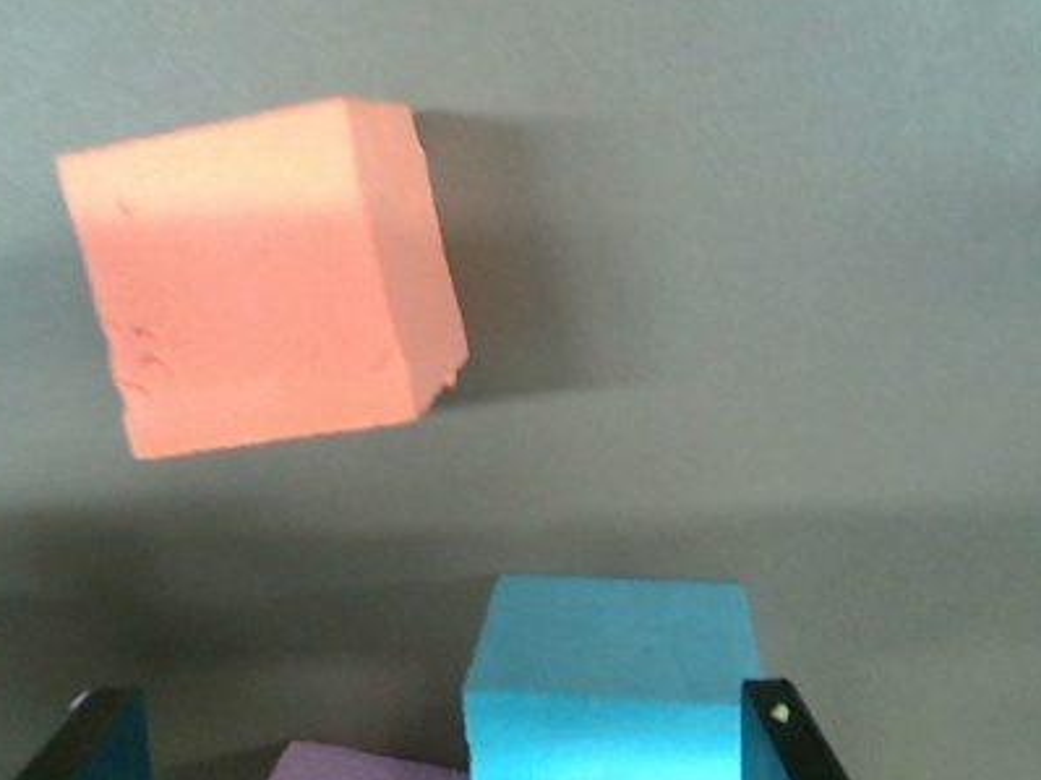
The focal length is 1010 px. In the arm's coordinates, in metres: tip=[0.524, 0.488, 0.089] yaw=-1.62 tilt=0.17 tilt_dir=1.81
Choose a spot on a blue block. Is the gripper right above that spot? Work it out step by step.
Blue block: pixel (603, 682)
Going straight down, the gripper lands at: (526, 509)
Error right in the picture ≈ 0.023 m
Error up in the picture ≈ -0.013 m
Picture right, in the arm's axes = (cos(yaw), sin(yaw)) = (cos(-1.62), sin(-1.62)) = (-0.049, -0.999)
Picture up, in the arm's axes = (-sin(yaw), cos(yaw)) = (0.999, -0.049)
Move = error right · picture right + error up · picture up = 0.023 · (-0.049, -0.999) + (-0.013) · (0.999, -0.049) = (-0.014, -0.022) m
Target = tip + move = (0.524, 0.488) + (-0.014, -0.022) = (0.510, 0.466) m
Length of the move = √((-0.014)² + (-0.022)²) = 0.026 m
Lined up (within 0.02 m)? 0.026 ≥ 0.02, so no
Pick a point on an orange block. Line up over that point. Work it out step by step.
Orange block: pixel (275, 296)
Going straight down, the gripper lands at: (526, 509)
Error right in the picture ≈ -0.038 m
Error up in the picture ≈ 0.061 m
Picture right, in the arm's axes = (cos(yaw), sin(yaw)) = (cos(-1.62), sin(-1.62)) = (-0.049, -0.999)
Picture up, in the arm's axes = (-sin(yaw), cos(yaw)) = (0.999, -0.049)
Move = error right · picture right + error up · picture up = -0.038 · (-0.049, -0.999) + 0.061 · (0.999, -0.049) = (0.063, 0.035) m
Target = tip + move = (0.524, 0.488) + (0.063, 0.035) = (0.587, 0.523) m
Length of the move = √(0.063² + 0.035²) = 0.072 m
Lined up already (within 0.02 m)? 0.072 ≥ 0.02, so no
